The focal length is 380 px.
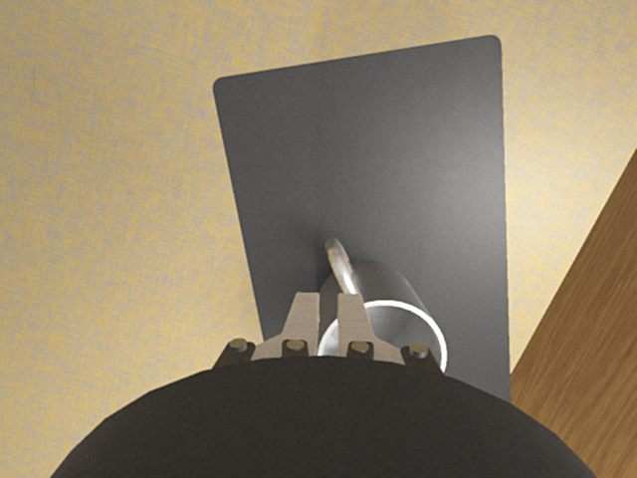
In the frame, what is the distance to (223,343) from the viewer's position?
0.336 m

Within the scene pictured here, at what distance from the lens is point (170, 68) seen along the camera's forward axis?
0.281 metres

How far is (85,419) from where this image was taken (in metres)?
0.354

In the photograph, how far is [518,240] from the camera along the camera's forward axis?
1.034 ft

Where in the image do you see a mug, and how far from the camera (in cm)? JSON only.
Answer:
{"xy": [375, 292], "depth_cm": 25.0}

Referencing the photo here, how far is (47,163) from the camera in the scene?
297 millimetres

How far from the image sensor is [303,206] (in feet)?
1.006

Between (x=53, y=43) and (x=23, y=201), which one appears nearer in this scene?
(x=53, y=43)

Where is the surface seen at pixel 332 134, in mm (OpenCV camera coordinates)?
(11, -80, 293)

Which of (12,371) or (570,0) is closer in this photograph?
(570,0)

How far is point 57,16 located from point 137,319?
0.238 metres

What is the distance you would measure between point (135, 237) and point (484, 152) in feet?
0.944

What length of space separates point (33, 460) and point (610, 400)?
0.786 m

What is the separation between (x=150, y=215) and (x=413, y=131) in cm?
21.9

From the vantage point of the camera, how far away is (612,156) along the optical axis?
0.299 m

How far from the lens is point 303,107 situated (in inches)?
11.34

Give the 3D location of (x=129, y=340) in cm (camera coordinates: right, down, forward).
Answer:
(-16.6, 8.9, 33.5)
